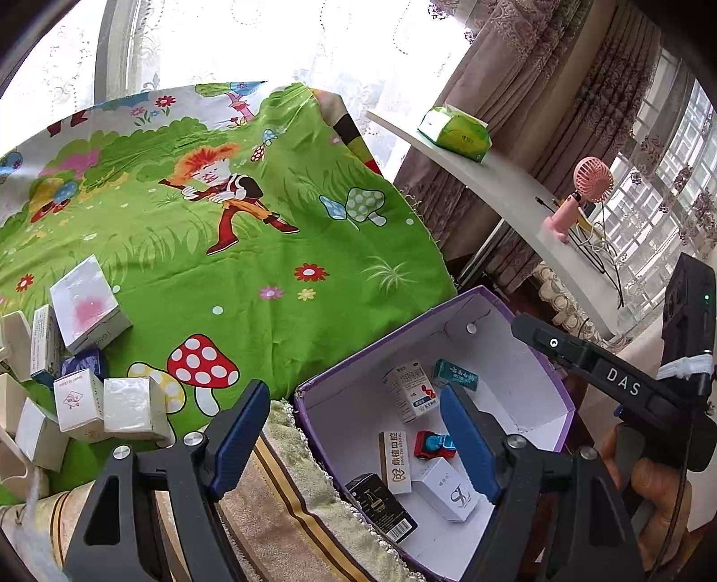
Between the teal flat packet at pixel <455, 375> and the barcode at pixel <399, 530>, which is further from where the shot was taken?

The teal flat packet.

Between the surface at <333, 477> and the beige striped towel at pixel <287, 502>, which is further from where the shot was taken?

The surface at <333, 477>.

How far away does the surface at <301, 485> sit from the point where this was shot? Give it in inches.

Approximately 5.3 inches.

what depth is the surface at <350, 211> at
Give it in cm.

Approximately 36.2 centimeters.

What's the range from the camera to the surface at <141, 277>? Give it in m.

Approximately 0.226 meters.

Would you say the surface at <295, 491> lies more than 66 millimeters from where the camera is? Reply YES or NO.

YES.

